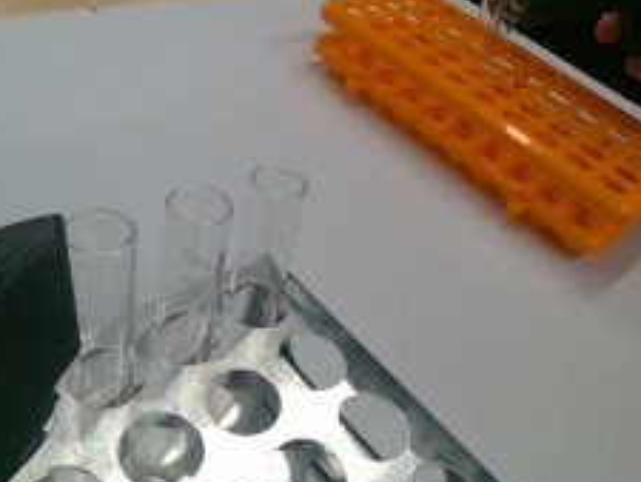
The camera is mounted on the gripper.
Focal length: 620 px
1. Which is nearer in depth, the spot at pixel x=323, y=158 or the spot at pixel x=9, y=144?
spot at pixel x=9, y=144
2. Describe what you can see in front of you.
A shiny metal rack with round holes sits in the foreground on a white surface, with three clear glass tubes standing in it in a row. An orange rack with many holes is at the upper right. Dark shapes show at the left edge and the top right corner.
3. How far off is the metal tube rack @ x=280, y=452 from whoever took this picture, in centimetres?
14.5
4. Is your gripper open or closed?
I can't tell, because only a dark shape at the left edge might be part of my gripper.
